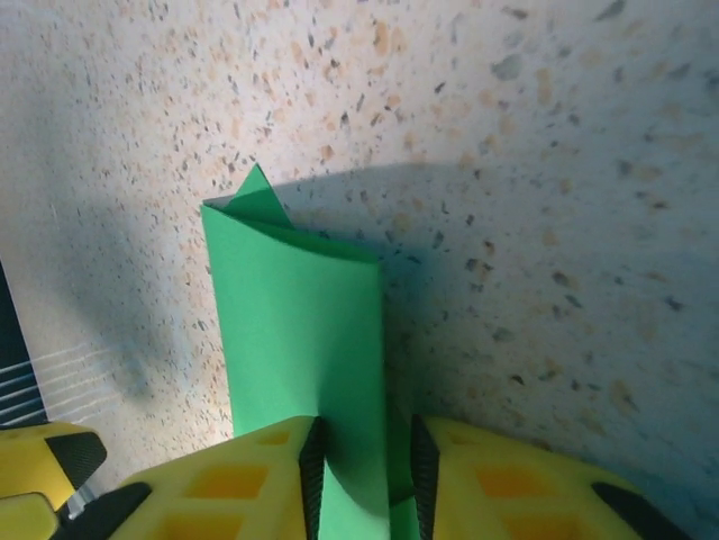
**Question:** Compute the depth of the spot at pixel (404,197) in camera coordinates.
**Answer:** Approximately 85 mm.

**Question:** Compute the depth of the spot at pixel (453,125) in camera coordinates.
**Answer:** Approximately 74 mm.

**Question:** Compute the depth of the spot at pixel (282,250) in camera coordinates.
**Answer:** Approximately 100 mm.

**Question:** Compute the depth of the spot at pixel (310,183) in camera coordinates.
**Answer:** Approximately 103 mm.

